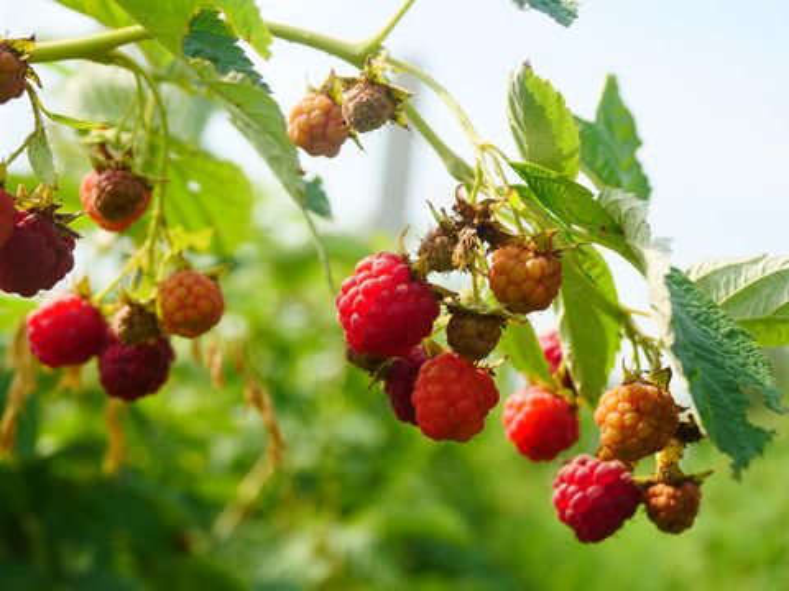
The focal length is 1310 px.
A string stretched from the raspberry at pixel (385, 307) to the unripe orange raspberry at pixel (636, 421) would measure 2 inches.
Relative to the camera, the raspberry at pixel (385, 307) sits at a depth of 10 inches.
